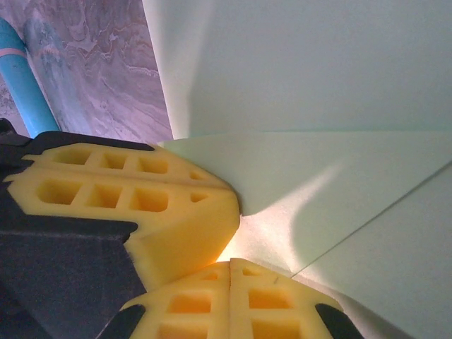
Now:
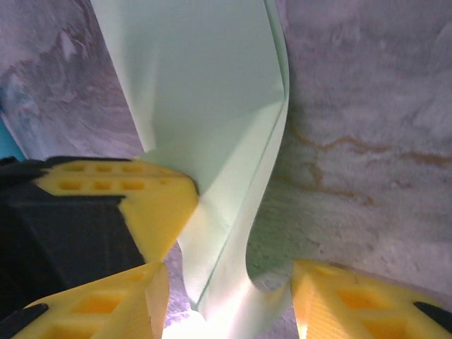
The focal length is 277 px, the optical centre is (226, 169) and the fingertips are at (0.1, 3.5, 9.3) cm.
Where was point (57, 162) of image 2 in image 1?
[50, 143]
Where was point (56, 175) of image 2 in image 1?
[43, 170]
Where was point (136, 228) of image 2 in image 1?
[148, 272]
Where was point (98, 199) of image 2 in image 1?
[94, 230]
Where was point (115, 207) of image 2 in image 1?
[120, 244]
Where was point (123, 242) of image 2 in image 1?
[129, 287]
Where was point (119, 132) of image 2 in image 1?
[144, 102]
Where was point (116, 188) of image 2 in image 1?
[126, 205]
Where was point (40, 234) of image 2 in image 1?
[7, 274]
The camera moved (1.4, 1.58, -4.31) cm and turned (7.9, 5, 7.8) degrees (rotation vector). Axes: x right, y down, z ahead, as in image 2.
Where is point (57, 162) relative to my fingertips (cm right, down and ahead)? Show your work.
Same point in image 1: (50, 143)
Lens distortion: small
Corrected for the turn = (50, 143) rotated by (-7.9, -5, -7.8) degrees = (14, 208)
Shift in y = 208 - 162 = 46 px
Pixels from centre = 208 - 169 = 39 px
Depth = (focal length * move down - pixels from centre * move ahead) / shift = (277 * 1.58 - 39 * (-4.31)) / 46 = (437.66 - (-168.09)) / 46 = 605.75 / 46 = 13.2 cm
Right of the camera: about -8.2 cm
Down from the camera: about -0.3 cm
From the fingertips = (right, down, depth) - fingertips = (-8.2, -0.3, 13.2) - (0.1, 3.5, 9.3) = (-8.3, -3.8, 3.9) cm
Between the fingers? no
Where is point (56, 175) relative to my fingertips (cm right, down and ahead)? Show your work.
Same point in image 1: (43, 170)
Lens distortion: small
Corrected for the turn = (43, 170) rotated by (-7.9, -5, -7.8) degrees = (7, 239)
Shift in y = 239 - 175 = 64 px
Pixels from centre = 239 - 169 = 70 px
Depth = (focal length * move down - pixels from centre * move ahead) / shift = (277 * 1.58 - 70 * (-4.31)) / 64 = (437.66 - (-301.7)) / 64 = 739.36 / 64 = 11.6 cm
Right of the camera = (x - centre x) * depth / focal length = (56 - 226) * 11.6 / 277 = -7.1 cm
Down from the camera = (y - centre y) * depth / focal length = (175 - 169) * 11.6 / 277 = 0.3 cm
From the fingertips = (right, down, depth) - fingertips = (-7.1, 0.3, 11.6) - (0.1, 3.5, 9.3) = (-7.2, -3.2, 2.3) cm
Between the fingers? no
